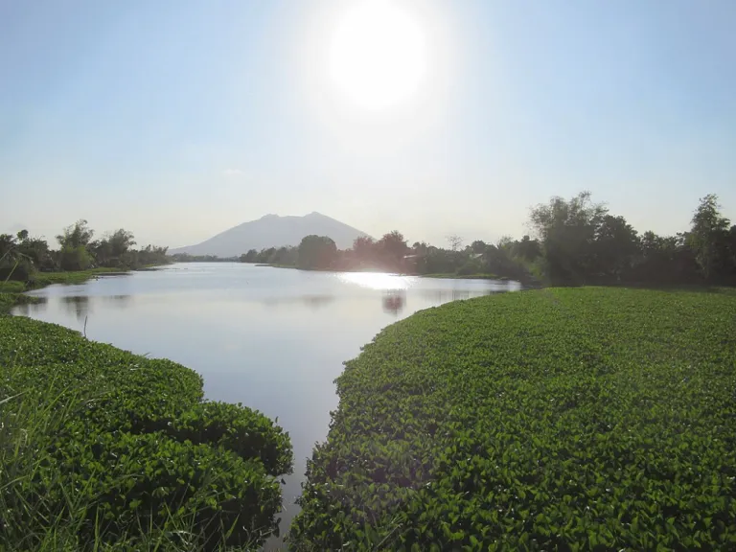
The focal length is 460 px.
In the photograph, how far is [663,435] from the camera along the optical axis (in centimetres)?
492

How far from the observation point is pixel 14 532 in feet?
9.50

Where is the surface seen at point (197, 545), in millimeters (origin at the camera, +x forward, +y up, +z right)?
(3594, -2085, -1315)

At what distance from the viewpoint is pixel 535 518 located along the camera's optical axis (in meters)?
3.56

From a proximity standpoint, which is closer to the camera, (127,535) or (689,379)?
(127,535)

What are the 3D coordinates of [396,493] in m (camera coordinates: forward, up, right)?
(4.17, -1.95, 0.25)

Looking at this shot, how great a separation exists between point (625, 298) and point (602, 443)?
1703cm

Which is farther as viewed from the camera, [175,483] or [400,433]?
[400,433]

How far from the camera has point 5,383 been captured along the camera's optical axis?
391cm

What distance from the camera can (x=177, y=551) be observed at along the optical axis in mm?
2971

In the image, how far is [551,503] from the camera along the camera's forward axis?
3.78 m

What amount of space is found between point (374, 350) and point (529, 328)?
4.08 meters

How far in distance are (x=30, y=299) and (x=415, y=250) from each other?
5507 centimetres

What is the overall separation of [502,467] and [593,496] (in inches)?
31.5

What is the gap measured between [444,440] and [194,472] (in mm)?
2567

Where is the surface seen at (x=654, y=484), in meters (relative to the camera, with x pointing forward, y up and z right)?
(3.96, -1.78, 2.44)

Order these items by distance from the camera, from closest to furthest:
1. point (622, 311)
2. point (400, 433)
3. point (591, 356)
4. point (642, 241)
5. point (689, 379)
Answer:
point (400, 433)
point (689, 379)
point (591, 356)
point (622, 311)
point (642, 241)

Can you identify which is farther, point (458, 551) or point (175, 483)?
point (175, 483)

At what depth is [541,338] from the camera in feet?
34.4

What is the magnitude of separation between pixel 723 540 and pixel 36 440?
4.89 metres

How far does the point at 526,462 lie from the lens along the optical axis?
4.42 metres

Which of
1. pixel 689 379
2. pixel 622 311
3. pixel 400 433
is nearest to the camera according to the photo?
pixel 400 433

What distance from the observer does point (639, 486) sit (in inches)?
156
